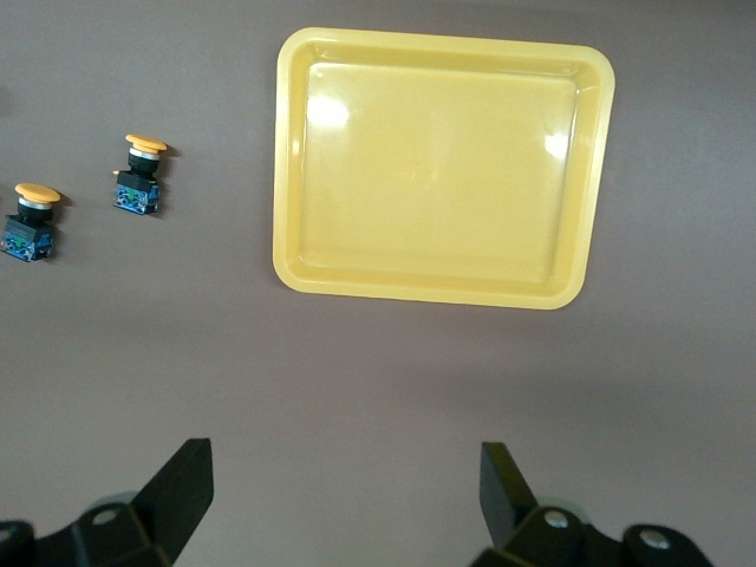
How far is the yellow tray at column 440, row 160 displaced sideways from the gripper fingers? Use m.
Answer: It's 0.077 meters right.
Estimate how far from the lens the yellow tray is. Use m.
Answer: Roughly 0.490 meters.
